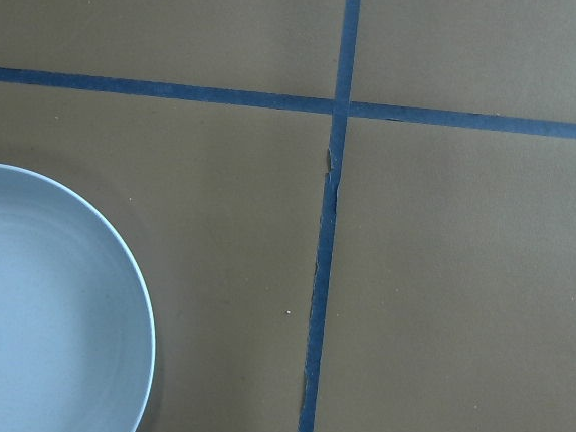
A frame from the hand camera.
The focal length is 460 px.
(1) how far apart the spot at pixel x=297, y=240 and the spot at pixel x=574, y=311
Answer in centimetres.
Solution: 18.8 cm
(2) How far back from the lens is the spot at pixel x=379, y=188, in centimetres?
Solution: 31.0 cm
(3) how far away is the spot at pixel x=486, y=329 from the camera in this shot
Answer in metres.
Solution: 0.308 m
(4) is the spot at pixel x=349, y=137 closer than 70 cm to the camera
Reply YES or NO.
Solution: YES
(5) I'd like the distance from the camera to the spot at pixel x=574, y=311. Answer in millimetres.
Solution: 308 mm
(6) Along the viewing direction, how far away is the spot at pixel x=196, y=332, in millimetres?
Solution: 310 mm
